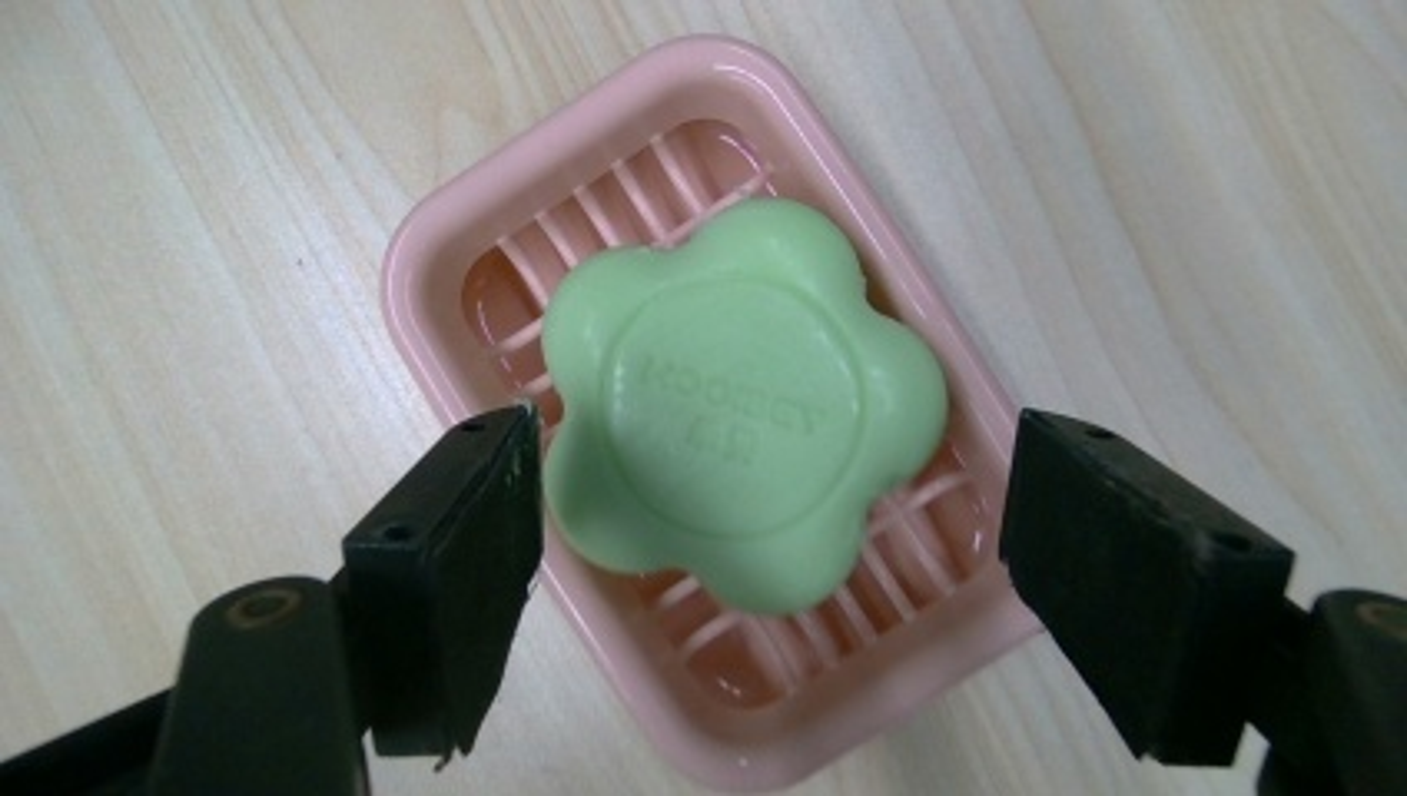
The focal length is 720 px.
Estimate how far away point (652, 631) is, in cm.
13.1
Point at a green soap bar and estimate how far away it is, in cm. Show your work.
Position in the image: (754, 396)
Edge pixels: (744, 203), (744, 608)
Size in pixels = 608 - 203 = 405 px
Physical size ≈ 6.3 cm
Depth = focal length * physical size / size in pixels = 720 * 6.3 / 405 = 11.2 cm
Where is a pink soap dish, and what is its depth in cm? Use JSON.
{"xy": [754, 691], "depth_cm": 13.4}
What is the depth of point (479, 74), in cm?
15.7
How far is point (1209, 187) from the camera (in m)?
0.150
